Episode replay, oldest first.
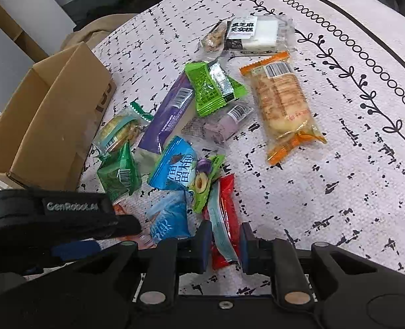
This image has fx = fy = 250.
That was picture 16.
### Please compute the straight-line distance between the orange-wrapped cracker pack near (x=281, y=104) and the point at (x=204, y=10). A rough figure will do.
28cm.

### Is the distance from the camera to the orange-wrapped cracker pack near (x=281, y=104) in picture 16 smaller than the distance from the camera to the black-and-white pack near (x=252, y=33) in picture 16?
Yep.

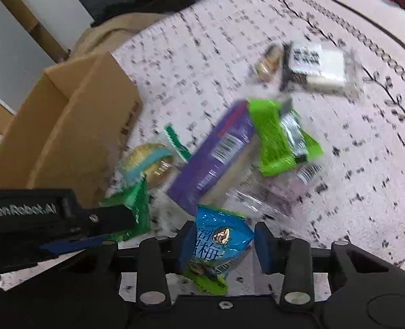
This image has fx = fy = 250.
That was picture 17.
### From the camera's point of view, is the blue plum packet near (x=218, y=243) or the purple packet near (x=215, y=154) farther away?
The purple packet.

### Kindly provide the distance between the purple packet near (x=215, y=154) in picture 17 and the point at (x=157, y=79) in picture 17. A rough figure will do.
19cm.

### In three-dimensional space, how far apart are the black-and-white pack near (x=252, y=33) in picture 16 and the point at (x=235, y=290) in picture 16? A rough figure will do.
24cm.

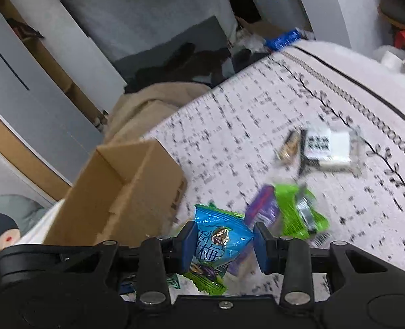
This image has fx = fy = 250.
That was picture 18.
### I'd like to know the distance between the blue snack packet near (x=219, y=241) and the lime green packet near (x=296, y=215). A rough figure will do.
10cm.

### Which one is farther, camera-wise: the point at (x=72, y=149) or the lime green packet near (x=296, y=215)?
The point at (x=72, y=149).

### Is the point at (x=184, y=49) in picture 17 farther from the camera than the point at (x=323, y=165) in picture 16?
Yep.

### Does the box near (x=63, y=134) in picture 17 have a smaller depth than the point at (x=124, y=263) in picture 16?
Nope.

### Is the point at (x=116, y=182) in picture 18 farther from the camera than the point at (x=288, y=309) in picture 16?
Yep.

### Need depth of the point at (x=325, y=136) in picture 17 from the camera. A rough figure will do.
18cm.

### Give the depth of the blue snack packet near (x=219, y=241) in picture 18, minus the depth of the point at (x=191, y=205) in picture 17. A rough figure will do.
-5cm.

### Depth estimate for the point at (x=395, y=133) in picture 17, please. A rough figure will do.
16cm.

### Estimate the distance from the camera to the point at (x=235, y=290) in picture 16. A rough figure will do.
16cm.

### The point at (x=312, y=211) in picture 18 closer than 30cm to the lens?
Yep.

